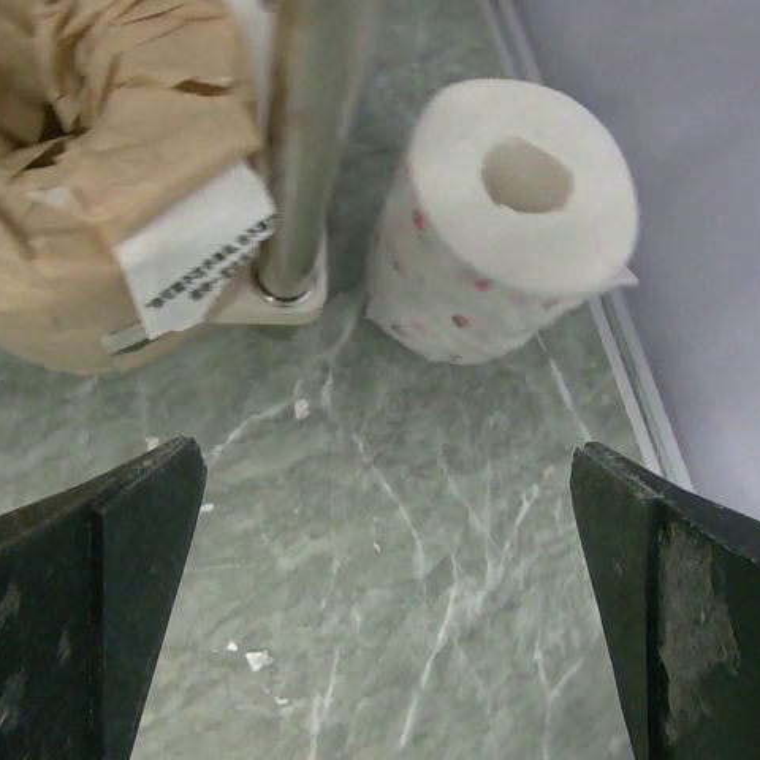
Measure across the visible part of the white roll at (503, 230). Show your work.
Physical span ≈ 13.8 cm
Opposite edges: (499, 356), (508, 79)
Span in pixels = √((508 - 499)² + (356 - 79)²) = 277 px
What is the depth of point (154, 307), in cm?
16.5
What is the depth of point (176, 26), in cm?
15.6
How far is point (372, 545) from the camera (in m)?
0.33
